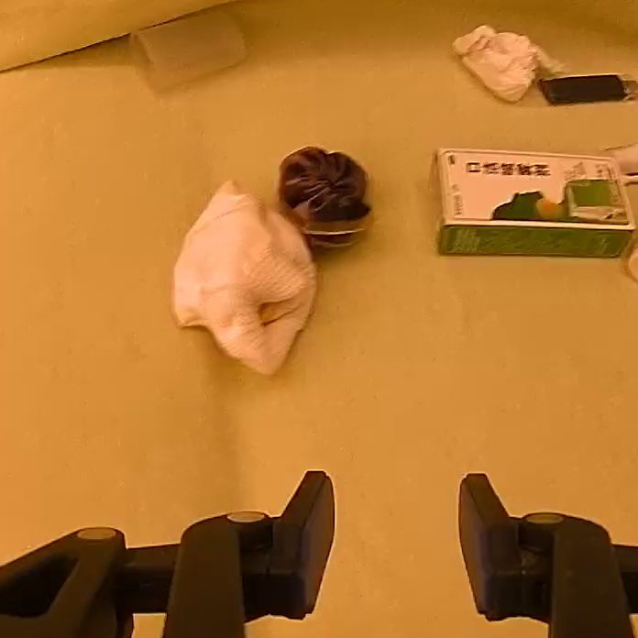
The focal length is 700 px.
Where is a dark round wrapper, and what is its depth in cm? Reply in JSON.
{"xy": [324, 190], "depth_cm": 36.9}
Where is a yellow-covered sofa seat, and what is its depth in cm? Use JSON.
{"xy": [511, 382], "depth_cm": 36.8}
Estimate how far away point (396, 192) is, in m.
0.42
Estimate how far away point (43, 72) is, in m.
0.43
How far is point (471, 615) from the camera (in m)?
0.31
